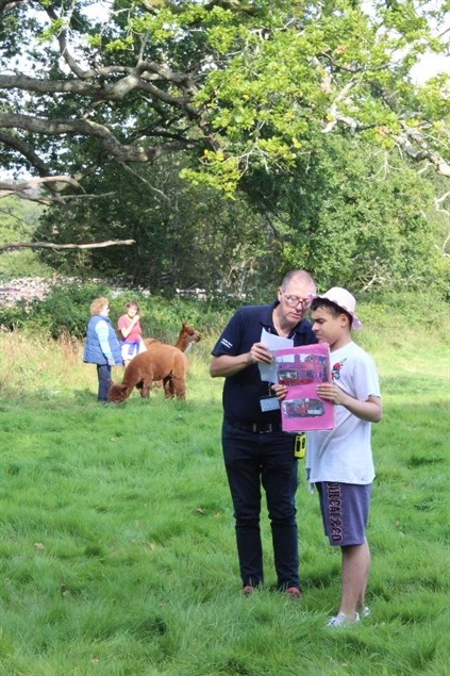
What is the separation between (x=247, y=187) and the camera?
24.5 metres

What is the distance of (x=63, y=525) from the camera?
7438 mm

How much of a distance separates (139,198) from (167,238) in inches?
68.7

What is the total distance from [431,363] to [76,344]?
498 inches

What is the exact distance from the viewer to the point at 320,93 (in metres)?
19.4

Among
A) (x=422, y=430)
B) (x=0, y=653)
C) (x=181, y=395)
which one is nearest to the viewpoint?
(x=0, y=653)

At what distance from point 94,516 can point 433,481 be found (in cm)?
363

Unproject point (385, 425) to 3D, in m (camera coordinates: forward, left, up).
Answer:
(13.40, -2.26, -1.23)

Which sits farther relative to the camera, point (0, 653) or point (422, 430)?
point (422, 430)

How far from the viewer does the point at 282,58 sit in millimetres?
18500

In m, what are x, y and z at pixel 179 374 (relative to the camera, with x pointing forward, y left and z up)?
(15.52, 0.74, -0.59)

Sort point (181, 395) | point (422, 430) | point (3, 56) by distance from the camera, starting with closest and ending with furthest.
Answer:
point (422, 430), point (181, 395), point (3, 56)

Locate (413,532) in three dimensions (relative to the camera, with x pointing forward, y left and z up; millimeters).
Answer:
(7543, -1490, -1540)

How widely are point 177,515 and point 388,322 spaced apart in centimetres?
2676

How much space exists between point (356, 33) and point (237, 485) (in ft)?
50.0

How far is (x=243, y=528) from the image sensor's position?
588 centimetres

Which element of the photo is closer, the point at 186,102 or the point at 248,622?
the point at 248,622

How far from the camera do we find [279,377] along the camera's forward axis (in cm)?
519

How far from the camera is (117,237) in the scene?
30.5 metres

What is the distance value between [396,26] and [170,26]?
4.71m

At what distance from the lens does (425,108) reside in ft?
67.7

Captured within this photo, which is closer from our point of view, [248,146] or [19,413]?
[19,413]

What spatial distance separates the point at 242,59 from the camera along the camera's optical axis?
62.8ft
